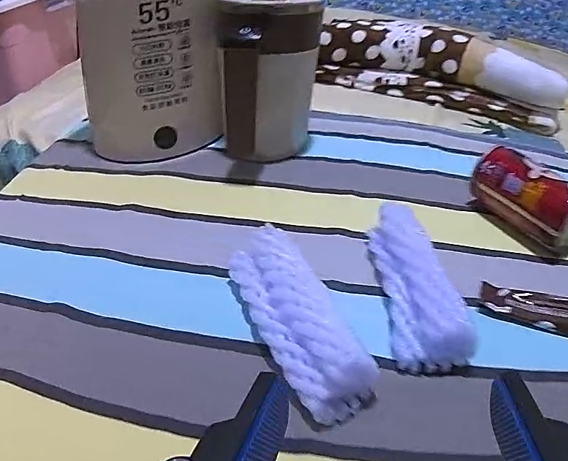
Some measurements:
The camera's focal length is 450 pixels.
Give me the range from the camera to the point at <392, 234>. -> 0.255 meters
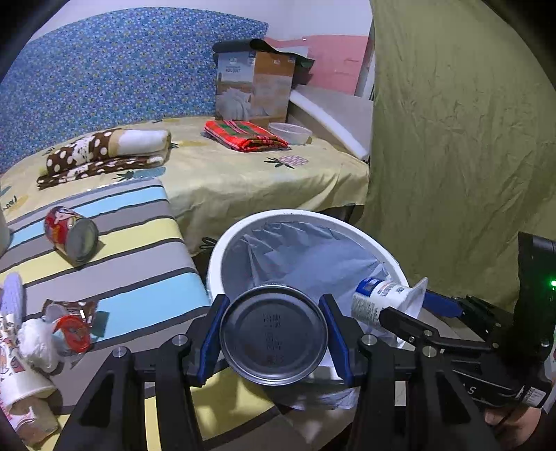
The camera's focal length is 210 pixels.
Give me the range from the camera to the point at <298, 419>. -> 0.459 meters
